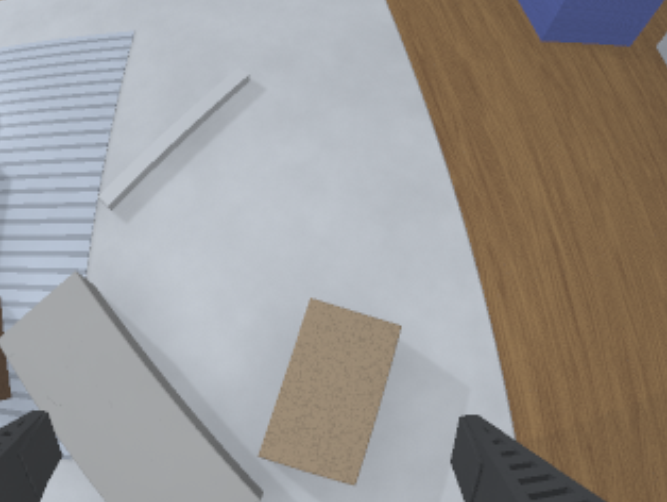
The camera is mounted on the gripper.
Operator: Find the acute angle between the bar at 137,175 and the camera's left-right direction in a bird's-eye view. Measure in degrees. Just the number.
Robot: 52
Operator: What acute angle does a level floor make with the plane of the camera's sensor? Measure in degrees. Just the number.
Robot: 21
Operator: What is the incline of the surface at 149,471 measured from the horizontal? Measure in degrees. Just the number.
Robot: 0
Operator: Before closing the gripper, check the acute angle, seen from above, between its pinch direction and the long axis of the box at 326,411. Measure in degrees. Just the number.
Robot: 72
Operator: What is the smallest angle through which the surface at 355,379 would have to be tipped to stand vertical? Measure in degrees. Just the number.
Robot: 90
